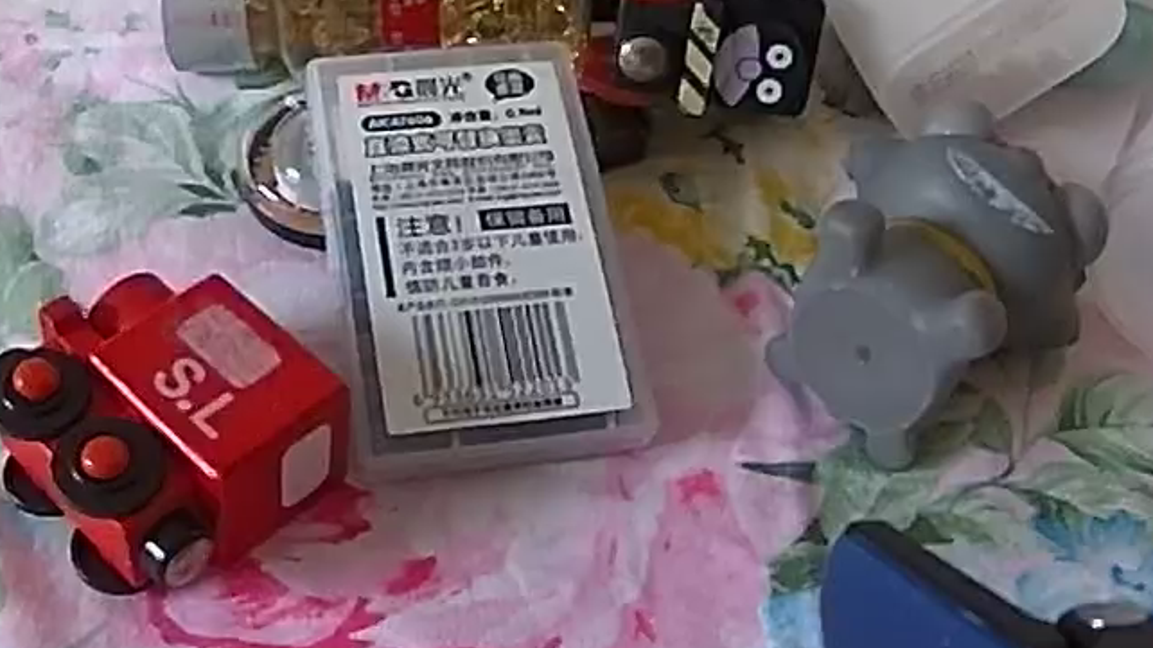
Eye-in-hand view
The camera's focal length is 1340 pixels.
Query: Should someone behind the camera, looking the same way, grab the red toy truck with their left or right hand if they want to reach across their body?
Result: right
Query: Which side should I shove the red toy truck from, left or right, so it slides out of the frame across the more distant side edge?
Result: left
